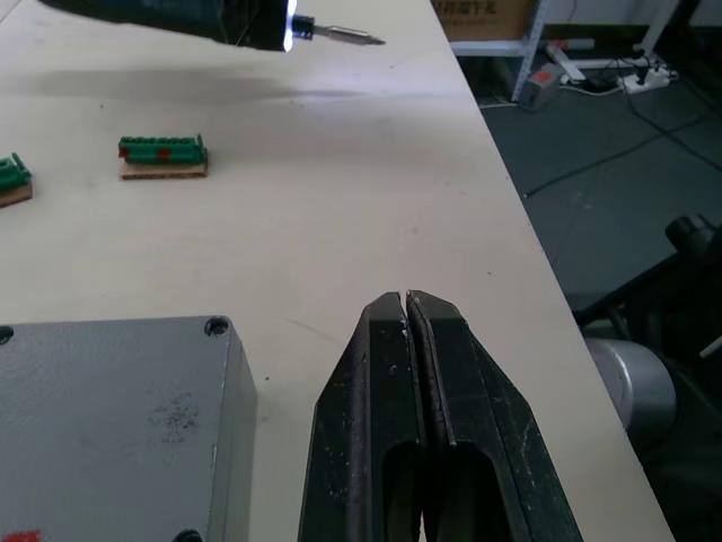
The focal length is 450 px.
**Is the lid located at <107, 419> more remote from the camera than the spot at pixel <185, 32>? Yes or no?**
no

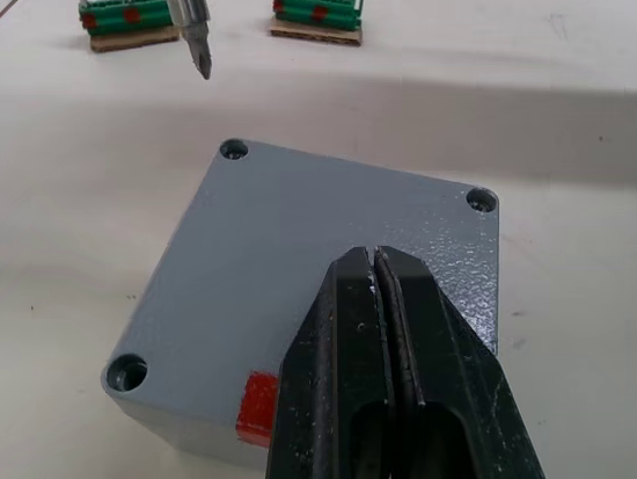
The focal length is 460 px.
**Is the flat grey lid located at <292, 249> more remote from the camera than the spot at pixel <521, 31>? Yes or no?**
no

